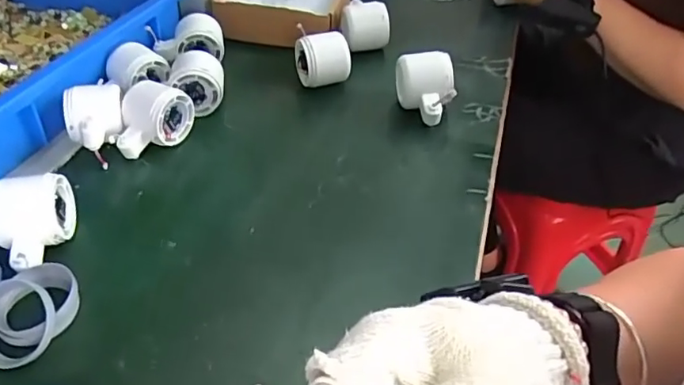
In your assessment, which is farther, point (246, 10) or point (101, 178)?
point (246, 10)

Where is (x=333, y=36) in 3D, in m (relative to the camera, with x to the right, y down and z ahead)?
(-0.010, -0.187, 0.645)

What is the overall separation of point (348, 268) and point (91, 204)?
0.842 ft

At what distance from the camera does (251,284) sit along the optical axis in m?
0.44

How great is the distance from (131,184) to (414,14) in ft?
1.89

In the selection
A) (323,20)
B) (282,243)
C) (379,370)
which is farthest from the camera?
(323,20)

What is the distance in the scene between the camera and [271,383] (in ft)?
1.21

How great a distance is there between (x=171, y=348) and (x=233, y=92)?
0.35 meters

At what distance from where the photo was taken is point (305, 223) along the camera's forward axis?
49.5cm

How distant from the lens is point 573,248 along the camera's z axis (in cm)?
107.7

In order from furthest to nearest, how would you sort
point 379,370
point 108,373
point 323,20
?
point 323,20 → point 108,373 → point 379,370

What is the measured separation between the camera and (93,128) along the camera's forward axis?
20.64 inches

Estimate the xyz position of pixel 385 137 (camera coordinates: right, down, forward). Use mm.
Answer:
(46, -60, 593)

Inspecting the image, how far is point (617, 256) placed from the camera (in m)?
1.28

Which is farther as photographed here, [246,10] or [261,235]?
[246,10]

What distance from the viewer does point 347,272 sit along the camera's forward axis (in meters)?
0.46

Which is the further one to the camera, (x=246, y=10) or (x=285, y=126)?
(x=246, y=10)

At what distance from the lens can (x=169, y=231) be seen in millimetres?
472

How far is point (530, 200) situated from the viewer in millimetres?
997

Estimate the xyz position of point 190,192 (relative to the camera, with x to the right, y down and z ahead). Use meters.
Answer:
(-0.144, 0.000, 0.509)

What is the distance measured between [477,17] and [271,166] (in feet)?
1.70

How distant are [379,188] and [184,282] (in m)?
0.21

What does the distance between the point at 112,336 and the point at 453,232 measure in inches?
11.43
